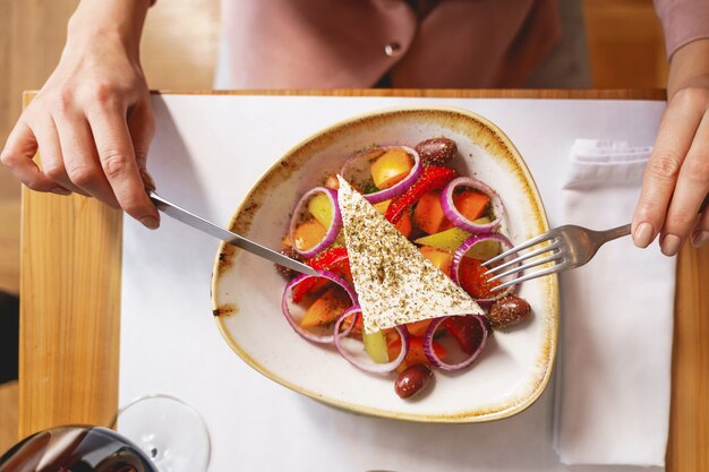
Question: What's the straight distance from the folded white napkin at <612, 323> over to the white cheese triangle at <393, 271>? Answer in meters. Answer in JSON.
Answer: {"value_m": 0.164}

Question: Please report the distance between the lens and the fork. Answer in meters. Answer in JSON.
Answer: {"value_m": 0.595}

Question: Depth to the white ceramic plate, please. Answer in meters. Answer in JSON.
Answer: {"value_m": 0.629}

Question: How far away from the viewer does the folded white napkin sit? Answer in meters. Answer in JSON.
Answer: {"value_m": 0.638}

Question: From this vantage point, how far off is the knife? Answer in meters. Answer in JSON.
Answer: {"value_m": 0.606}

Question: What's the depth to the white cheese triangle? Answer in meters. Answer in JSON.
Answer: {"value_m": 0.615}

